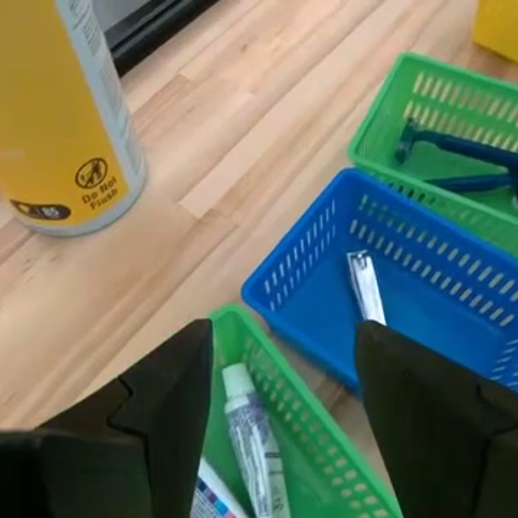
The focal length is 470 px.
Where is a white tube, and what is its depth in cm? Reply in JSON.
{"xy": [255, 443], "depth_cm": 24.4}
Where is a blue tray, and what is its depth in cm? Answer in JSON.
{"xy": [475, 304], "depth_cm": 29.4}
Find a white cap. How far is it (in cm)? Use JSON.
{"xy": [238, 383], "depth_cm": 26.7}
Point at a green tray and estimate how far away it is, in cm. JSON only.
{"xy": [337, 489], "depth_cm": 24.5}
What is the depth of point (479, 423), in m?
0.060
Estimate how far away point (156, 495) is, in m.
0.065
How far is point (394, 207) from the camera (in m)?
0.285
